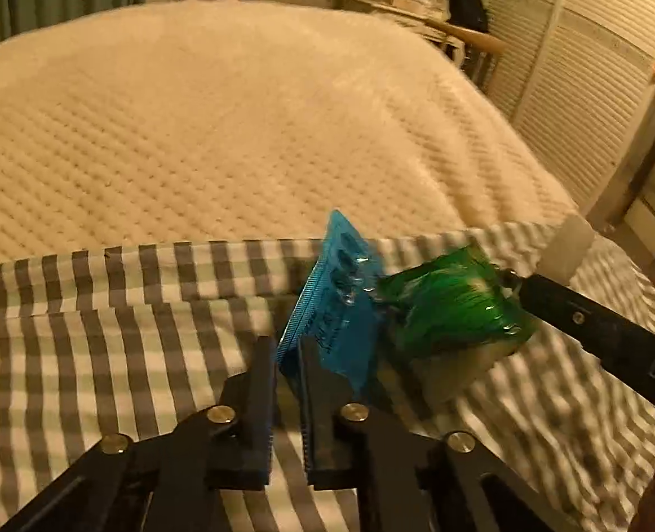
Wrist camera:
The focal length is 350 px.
Operator: Using depth, how far is the checked sheet near x=70, y=351 from the crumpled green packet near x=453, y=306?
[A] 169 mm
[B] 58 mm
[C] 291 mm
[D] 99 mm
Robot: [A]
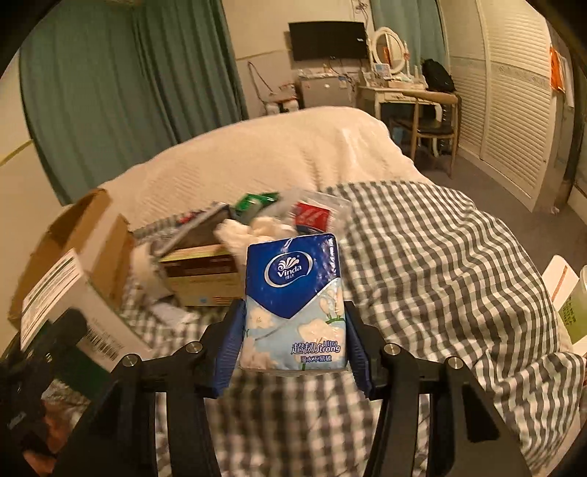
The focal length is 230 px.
Operator: Using depth, how far is the spot at x=134, y=235 from the cream blanket near x=279, y=146?
[A] 381 mm
[B] 755 mm
[C] 536 mm
Robot: [A]
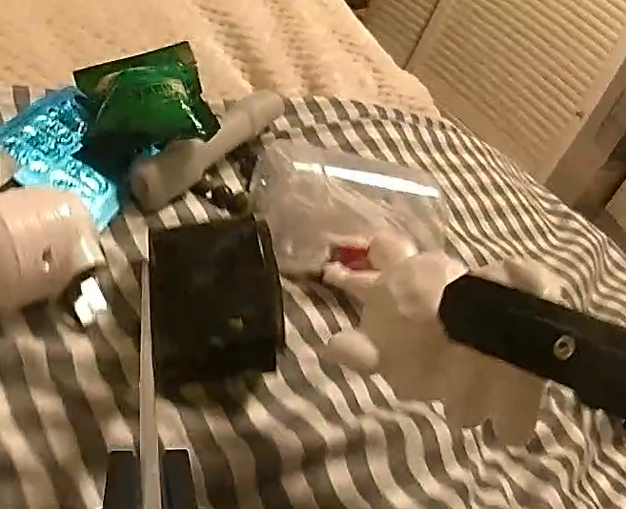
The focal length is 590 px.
Operator: Using depth, how far is the spot at x=97, y=111 from the spot at x=479, y=129?
[A] 3688 mm
[B] 2209 mm
Robot: [B]
